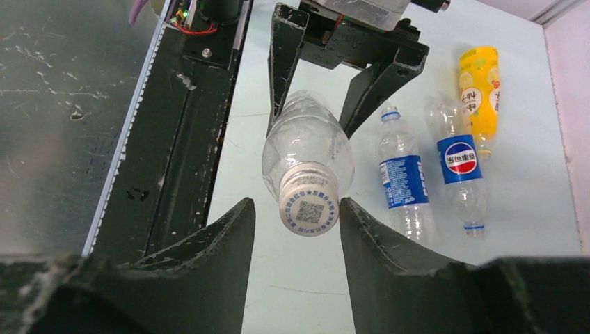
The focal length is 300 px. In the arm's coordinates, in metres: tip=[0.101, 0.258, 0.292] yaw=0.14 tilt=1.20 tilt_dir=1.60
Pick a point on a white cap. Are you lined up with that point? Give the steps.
White cap: pixel (309, 206)
Where the gripper would land if it went straight down: (296, 203)
Gap right in the picture ~ 0.005 m
Gap up in the picture ~ -0.003 m
Picture right, in the arm's axes = (cos(yaw), sin(yaw)) = (cos(0.14), sin(0.14)) = (0.990, 0.140)
Picture up, in the arm's axes = (-sin(yaw), cos(yaw)) = (-0.140, 0.990)
Move = gap right * picture right + gap up * picture up = 0.005 * (0.990, 0.140) + (-0.003) * (-0.140, 0.990) = (0.005, -0.002) m
Goal = tip + move = (0.101, 0.258) + (0.005, -0.002) = (0.106, 0.256) m
Distance to move = sqrt(0.005**2 + (-0.002)**2) = 0.005 m
Lined up (within 0.02 m)? 0.005 < 0.02, so yes
